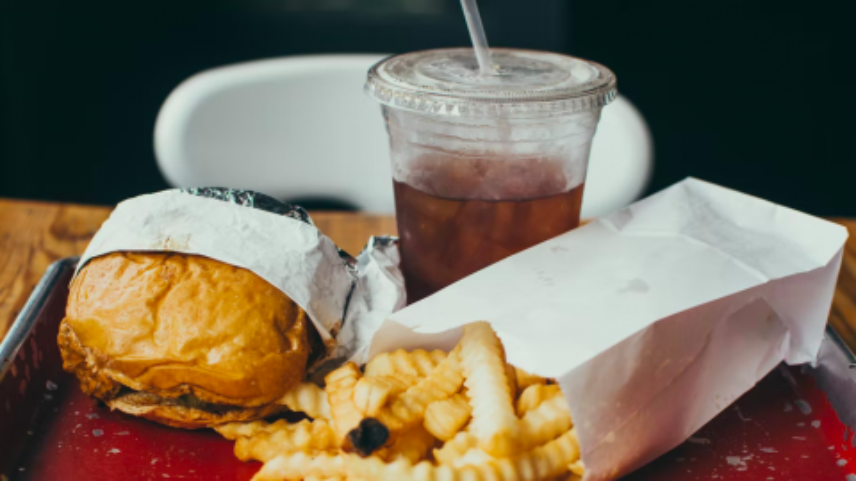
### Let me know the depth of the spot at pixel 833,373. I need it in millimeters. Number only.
488

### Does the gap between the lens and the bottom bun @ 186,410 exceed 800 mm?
Nope.

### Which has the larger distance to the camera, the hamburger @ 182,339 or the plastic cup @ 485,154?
plastic cup

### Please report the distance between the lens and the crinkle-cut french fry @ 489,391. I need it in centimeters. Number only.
42

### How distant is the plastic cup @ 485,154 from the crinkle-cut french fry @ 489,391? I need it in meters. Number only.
0.13

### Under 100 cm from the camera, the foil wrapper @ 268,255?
Yep.

